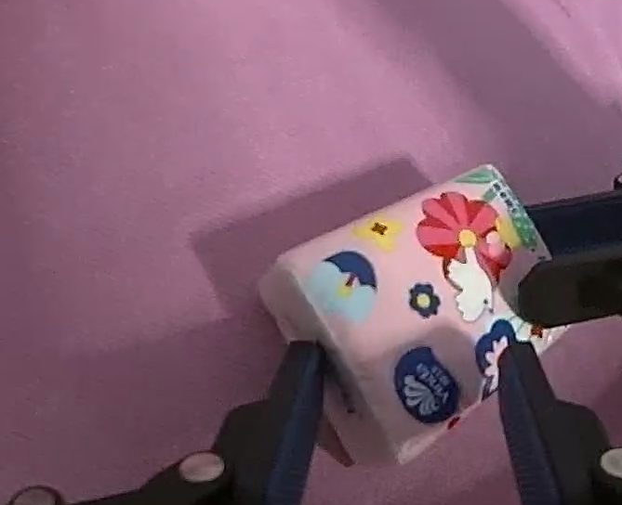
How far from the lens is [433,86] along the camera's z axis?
201 mm

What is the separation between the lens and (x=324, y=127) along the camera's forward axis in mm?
178

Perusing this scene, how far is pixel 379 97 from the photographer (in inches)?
7.50

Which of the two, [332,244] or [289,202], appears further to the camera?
[289,202]

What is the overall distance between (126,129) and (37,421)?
78mm

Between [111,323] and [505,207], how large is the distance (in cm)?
10.6

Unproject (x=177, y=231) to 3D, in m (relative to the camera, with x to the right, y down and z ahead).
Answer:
(-0.034, -0.005, 0.143)

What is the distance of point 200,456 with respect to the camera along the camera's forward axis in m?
0.083

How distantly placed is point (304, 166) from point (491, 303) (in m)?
0.068

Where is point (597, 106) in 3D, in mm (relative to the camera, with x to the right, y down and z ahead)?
(129, -67, 232)

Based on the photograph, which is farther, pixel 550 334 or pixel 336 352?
pixel 550 334

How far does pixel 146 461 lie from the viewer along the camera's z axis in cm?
12.1

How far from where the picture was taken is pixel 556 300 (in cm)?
13.3

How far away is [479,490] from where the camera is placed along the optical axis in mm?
148

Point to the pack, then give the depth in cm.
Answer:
(404, 318), 12.8 cm

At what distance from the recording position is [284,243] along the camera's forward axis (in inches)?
6.10

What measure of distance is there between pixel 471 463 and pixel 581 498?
8.3 centimetres

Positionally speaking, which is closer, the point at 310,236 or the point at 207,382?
the point at 207,382
